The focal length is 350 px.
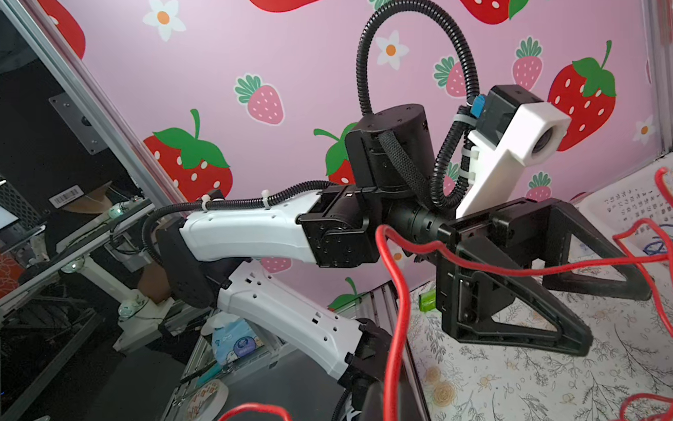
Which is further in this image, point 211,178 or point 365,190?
point 211,178

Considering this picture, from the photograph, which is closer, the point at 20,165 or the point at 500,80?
the point at 500,80

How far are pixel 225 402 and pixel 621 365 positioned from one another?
73.0 centimetres

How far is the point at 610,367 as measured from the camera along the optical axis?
40.7 centimetres

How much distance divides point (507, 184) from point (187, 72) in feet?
1.98

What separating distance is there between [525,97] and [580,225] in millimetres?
98

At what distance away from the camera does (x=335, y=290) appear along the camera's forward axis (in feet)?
2.70

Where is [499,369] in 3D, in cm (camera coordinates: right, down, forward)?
(25.0, 22.8, 49.4)

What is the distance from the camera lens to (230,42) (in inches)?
25.03

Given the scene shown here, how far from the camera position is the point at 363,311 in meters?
0.78

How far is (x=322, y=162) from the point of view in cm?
71.2

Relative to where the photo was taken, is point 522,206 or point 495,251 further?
point 522,206

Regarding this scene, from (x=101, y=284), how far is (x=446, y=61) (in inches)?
45.98

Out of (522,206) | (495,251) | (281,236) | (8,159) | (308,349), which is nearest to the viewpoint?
(495,251)

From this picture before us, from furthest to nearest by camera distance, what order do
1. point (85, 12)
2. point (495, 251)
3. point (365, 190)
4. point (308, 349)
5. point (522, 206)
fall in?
point (85, 12) → point (308, 349) → point (365, 190) → point (522, 206) → point (495, 251)

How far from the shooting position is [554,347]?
0.555 ft

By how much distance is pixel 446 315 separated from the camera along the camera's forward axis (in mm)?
220

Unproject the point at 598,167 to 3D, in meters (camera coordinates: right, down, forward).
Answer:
(0.620, -0.096, 0.724)

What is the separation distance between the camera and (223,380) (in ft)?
2.75

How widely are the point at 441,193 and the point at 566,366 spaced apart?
1.209ft

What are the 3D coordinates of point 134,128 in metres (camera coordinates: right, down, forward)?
(-0.355, -0.138, 0.689)

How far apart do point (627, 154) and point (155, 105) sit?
3.293 feet

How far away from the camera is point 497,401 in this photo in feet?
1.51
